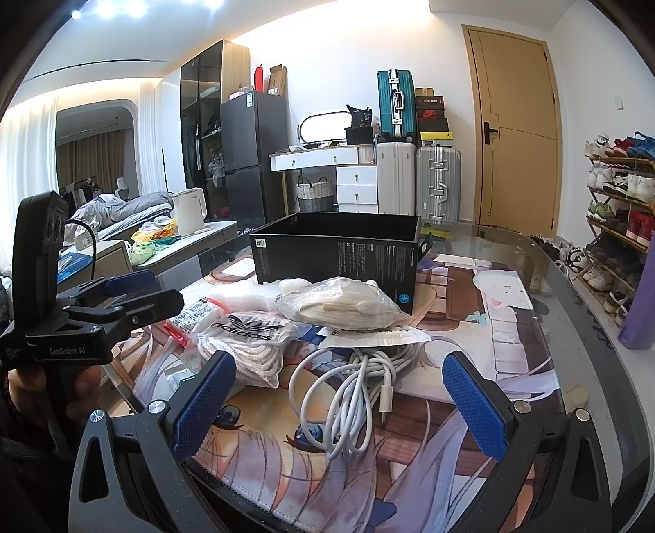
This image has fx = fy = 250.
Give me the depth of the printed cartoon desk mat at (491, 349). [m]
approx. 0.185 m
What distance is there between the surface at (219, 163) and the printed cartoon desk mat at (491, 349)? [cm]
approx. 297.7 cm
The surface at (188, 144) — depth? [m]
approx. 2.319 m
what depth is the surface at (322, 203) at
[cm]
approx. 216.4 cm
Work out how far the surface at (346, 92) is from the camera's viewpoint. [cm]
approx. 194.0 cm
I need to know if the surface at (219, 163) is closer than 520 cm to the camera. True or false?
true
